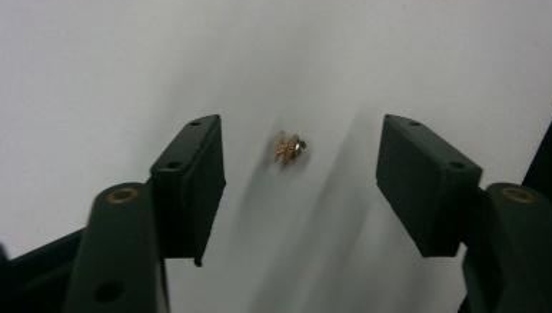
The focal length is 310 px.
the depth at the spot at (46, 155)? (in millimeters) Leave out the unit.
134

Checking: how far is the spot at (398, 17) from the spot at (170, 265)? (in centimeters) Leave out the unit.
13.3

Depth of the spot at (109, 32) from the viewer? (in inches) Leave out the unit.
5.3

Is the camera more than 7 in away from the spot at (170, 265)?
No

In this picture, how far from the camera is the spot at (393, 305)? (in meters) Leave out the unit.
0.114

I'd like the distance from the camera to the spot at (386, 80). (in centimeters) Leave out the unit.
11.9

